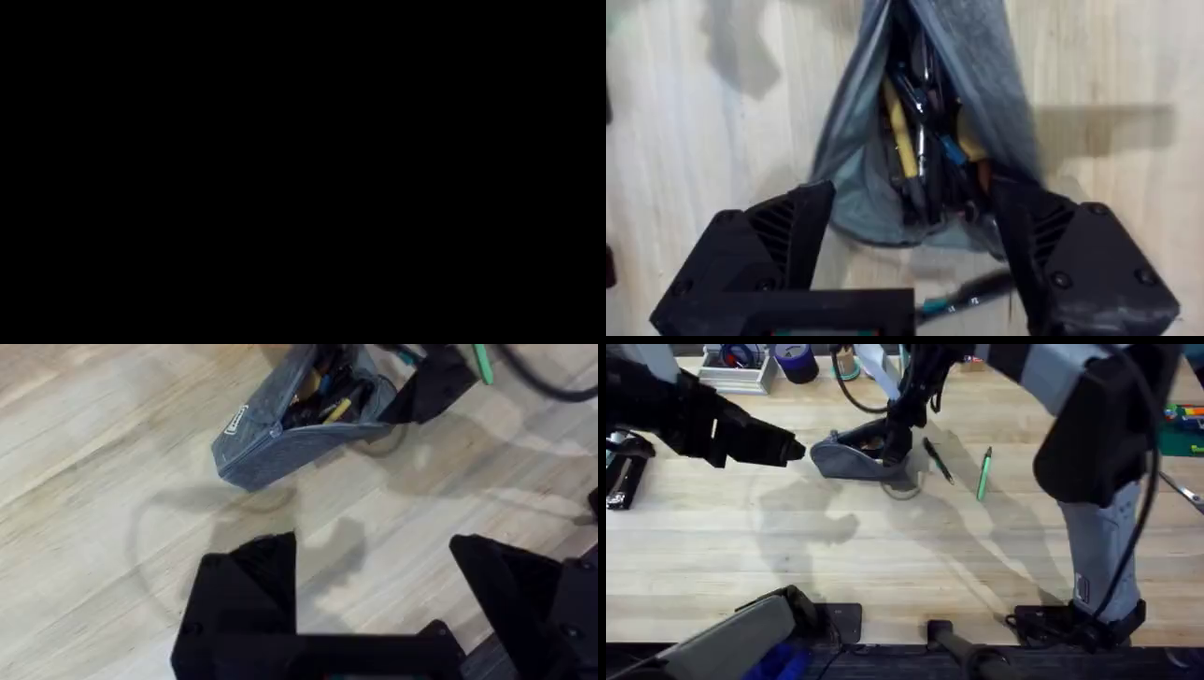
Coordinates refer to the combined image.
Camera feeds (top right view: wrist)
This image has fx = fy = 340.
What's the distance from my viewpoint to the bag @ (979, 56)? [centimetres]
19.0cm.
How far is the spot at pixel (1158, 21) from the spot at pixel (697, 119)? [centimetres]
37.2cm.
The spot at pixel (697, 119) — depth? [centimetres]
31.4cm.
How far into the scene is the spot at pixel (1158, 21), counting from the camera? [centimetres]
22.1cm.
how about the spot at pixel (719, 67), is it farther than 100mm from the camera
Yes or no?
Yes.
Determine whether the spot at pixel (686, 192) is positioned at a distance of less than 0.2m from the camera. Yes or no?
No.
